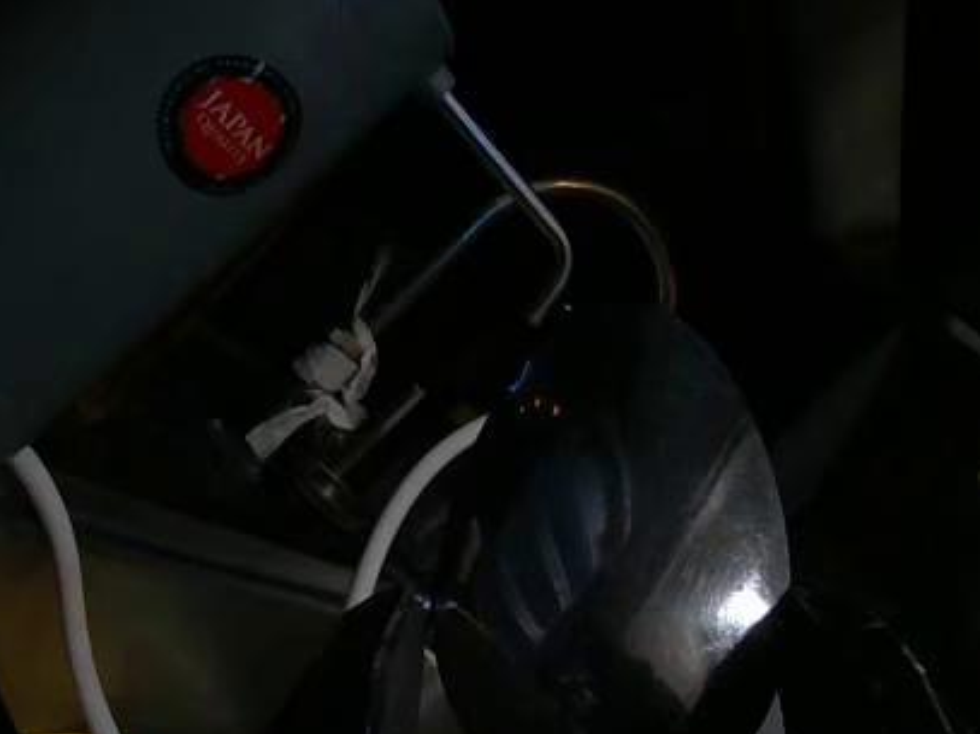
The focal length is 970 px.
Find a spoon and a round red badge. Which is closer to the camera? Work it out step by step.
Spoon: pixel (648, 537), depth ≈ 10.6 cm
Round red badge: pixel (227, 128), depth ≈ 31.0 cm
Depths: 10.6 < 31.0
Answer: spoon
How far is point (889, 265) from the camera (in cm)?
87.1
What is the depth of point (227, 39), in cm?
29.9
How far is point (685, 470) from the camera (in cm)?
11.1
